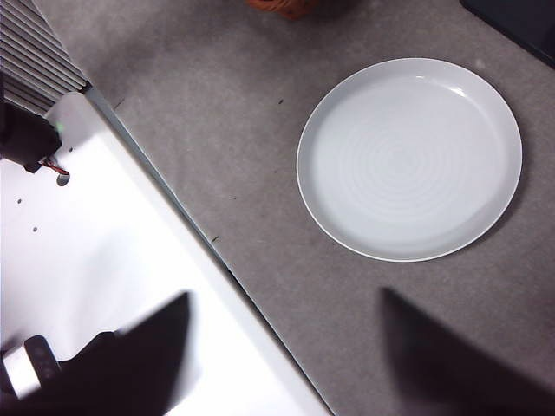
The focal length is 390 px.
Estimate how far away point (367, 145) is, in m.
0.365
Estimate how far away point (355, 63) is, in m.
0.393
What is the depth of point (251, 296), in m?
0.370
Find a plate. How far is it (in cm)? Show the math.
Location: (409, 155)
Opposite edges: (297, 159), (521, 159)
Apparent span = 521 - 297 = 224 px
Physical span ~ 18.6 cm
Distance from the camera = focal length * physical span / apparent span = 390 * 18.6 / 224 = 32.4 cm
